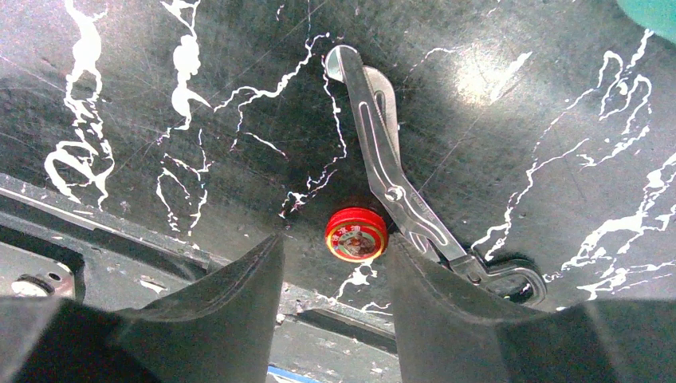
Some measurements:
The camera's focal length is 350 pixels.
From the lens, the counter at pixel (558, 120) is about 11.1 centimetres away.
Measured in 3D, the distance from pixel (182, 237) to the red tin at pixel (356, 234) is 8.6 centimetres.
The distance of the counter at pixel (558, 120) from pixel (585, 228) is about 5.2 centimetres.
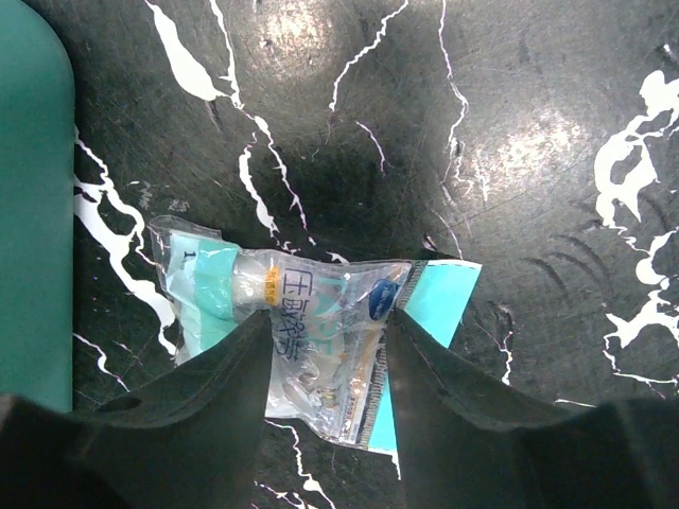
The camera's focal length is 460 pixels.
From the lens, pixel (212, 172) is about 13.7 centimetres away.
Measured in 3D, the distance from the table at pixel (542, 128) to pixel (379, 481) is 14.7 centimetres.
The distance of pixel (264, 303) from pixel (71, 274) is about 6.7 centimetres.
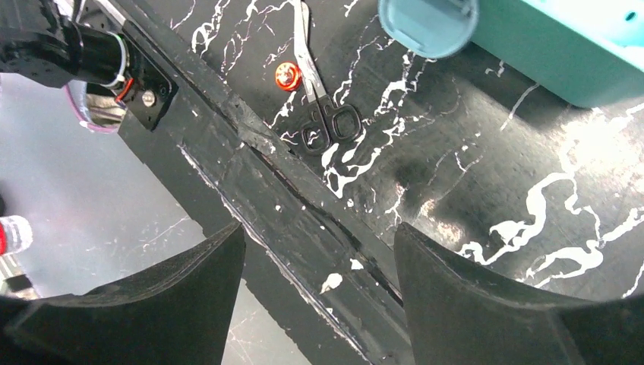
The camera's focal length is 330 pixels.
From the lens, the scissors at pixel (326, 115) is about 30.0 centimetres away.
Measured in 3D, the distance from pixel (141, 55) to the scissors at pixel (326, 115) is 26.3 centimetres.
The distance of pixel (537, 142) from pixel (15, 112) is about 74.9 centimetres.
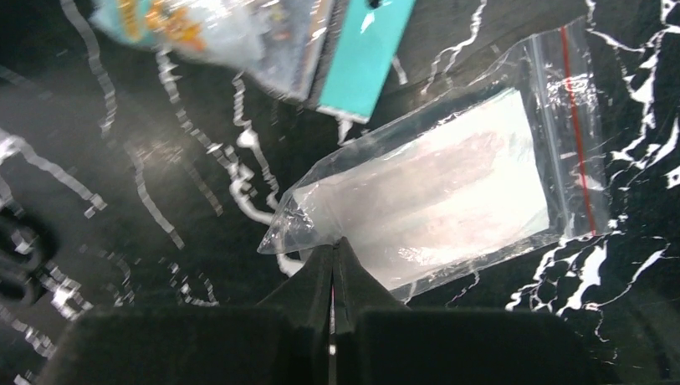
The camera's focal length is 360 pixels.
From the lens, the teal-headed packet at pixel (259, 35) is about 11.5 centimetres away.
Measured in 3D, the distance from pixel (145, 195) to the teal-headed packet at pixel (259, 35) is 9.2 centimetres.
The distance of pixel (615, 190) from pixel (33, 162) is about 24.5 centimetres.
